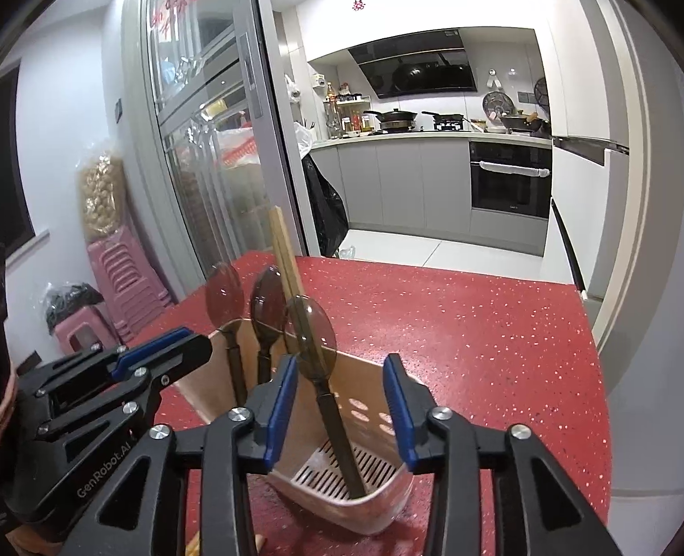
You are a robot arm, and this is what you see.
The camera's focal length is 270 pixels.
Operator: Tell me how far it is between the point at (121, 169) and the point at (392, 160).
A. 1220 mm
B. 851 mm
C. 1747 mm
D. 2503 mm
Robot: C
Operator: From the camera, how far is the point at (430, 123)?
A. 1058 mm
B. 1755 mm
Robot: B
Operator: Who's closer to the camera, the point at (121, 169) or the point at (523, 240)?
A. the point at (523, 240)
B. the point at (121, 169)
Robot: B
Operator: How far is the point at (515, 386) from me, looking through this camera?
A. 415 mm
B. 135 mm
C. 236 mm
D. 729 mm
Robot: C
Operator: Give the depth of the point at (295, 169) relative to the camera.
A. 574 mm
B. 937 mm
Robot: A
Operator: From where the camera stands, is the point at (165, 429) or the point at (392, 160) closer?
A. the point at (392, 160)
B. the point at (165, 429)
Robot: B
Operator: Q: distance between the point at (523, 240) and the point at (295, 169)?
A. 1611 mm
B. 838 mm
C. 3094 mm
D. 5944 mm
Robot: A
